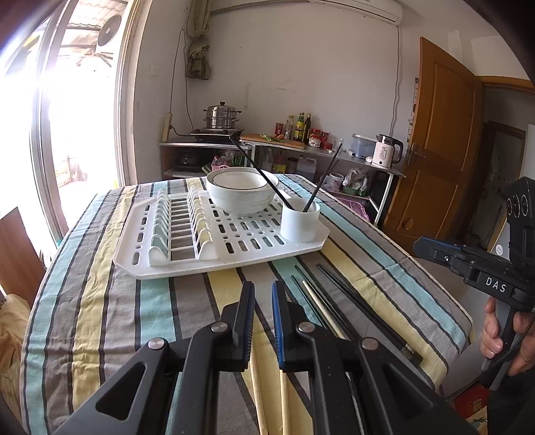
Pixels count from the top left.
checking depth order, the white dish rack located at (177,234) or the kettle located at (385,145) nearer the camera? the white dish rack
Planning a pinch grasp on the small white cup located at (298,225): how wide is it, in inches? approximately 2.5 inches
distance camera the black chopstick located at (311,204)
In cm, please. approximately 38.5 centimetres
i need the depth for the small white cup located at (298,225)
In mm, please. approximately 353 millimetres
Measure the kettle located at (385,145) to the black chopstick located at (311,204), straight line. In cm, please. approximately 118.3 centimetres
